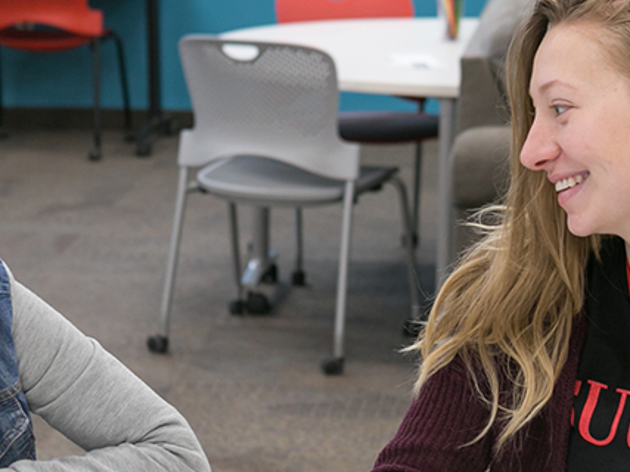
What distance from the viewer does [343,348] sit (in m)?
3.62

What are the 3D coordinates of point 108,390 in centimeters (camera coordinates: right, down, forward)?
(-21, 16, 144)

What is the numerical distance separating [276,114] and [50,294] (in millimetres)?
1041

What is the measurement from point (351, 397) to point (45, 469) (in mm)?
2032

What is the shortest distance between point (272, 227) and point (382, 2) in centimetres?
93

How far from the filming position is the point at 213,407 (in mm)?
3254

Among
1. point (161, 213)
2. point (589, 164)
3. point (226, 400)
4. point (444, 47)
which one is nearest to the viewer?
point (589, 164)

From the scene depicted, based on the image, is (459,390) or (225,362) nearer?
(459,390)

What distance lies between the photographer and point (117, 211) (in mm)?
5201

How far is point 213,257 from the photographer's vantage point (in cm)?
461

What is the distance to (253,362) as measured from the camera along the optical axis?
3.58m

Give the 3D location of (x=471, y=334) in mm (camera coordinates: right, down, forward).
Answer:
(143, 90, 1285)

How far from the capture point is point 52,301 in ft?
13.2

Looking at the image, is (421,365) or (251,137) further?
(251,137)

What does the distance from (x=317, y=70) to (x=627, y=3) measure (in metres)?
2.24

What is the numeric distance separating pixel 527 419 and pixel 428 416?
0.10m

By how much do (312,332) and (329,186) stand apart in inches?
19.4

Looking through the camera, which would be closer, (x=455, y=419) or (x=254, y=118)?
(x=455, y=419)

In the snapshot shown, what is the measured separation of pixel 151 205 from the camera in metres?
5.31

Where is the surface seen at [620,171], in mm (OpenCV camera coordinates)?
(259, -54, 1185)

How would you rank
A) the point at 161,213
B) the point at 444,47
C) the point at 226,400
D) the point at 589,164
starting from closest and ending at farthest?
the point at 589,164 → the point at 226,400 → the point at 444,47 → the point at 161,213

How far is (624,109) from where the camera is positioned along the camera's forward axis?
1.18 metres

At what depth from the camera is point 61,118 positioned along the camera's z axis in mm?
6993
